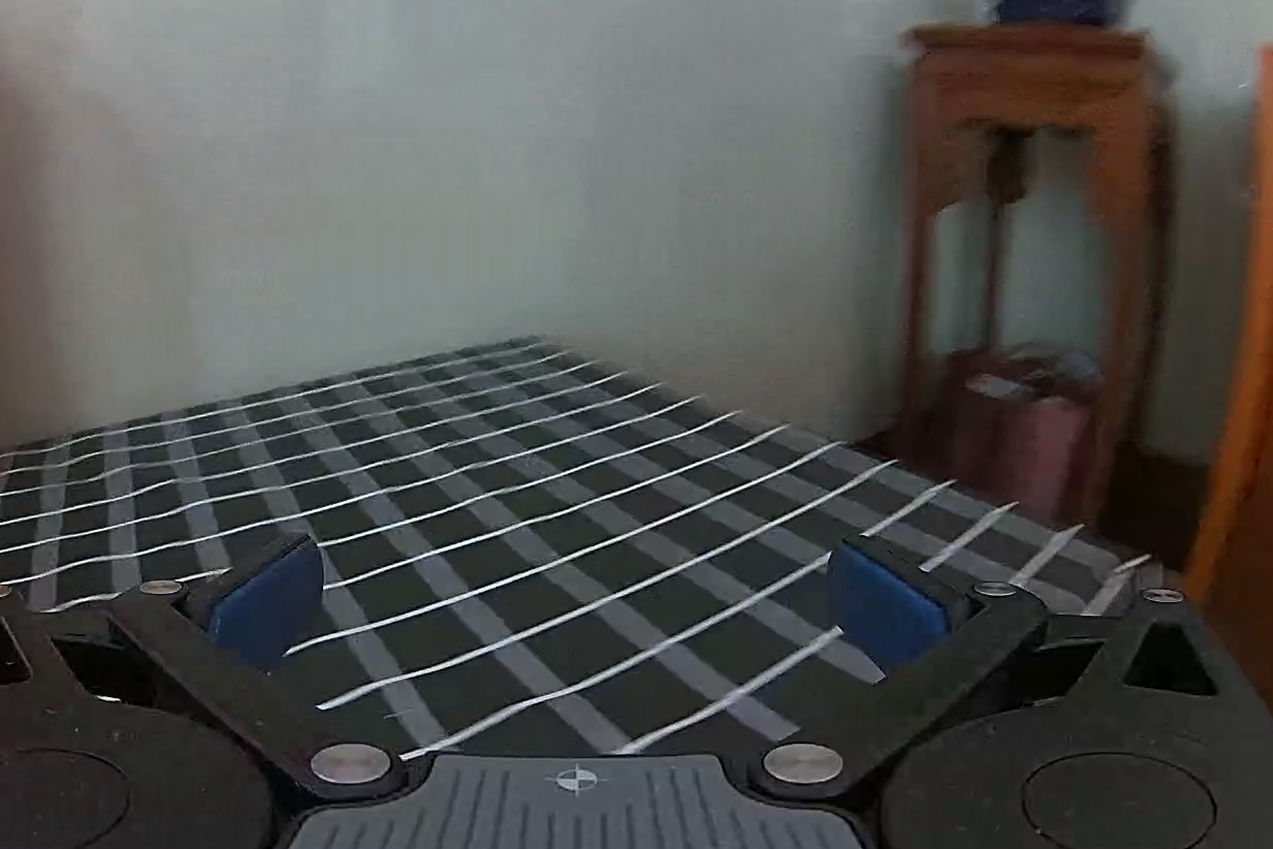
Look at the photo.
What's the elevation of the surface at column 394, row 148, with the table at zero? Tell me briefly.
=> Its height is 0.179 m.
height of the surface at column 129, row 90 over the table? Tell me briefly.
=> Its height is 0.247 m.
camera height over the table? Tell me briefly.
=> It's 0.182 m up.
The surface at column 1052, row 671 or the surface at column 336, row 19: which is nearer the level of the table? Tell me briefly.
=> The surface at column 1052, row 671 is lower.
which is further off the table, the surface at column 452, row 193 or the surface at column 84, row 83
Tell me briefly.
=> It's the surface at column 84, row 83.
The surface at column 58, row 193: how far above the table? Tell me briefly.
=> It's 0.177 m up.
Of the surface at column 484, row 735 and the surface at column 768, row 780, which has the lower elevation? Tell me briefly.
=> It's the surface at column 484, row 735.
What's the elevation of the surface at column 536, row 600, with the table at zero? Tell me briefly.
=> It's 0.000 m up.
